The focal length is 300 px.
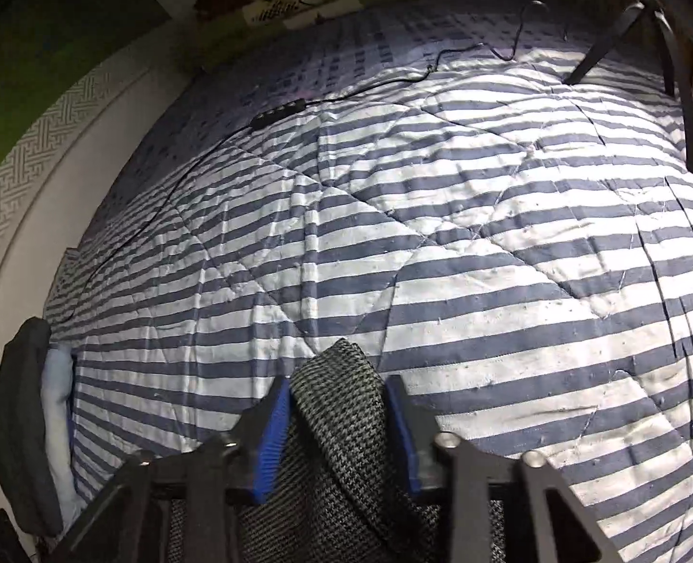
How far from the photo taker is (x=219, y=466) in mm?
60

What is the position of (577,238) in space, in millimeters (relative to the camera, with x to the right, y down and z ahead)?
(133, -28, 132)

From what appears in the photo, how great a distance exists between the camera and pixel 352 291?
0.171 m

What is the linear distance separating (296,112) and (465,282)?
11.54 inches

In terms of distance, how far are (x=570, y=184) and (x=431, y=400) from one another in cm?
16.4

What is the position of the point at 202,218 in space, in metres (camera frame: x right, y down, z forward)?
(-0.152, -0.070, 0.284)

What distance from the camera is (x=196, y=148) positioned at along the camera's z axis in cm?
42.5

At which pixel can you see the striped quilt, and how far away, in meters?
(479, 262), 0.150 meters

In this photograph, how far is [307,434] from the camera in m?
0.111

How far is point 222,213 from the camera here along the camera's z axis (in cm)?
26.9

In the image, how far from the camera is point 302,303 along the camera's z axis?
181mm

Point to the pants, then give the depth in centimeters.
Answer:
(334, 434), 10.2 centimeters

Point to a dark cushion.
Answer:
[23,430]

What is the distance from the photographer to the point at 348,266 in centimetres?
18.0

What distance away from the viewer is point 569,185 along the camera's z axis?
0.146 meters

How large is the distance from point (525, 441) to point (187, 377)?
0.732 ft

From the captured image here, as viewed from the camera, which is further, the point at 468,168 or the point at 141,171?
the point at 141,171

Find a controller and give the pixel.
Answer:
(281, 113)

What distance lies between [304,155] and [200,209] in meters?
0.134

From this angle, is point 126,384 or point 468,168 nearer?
point 468,168
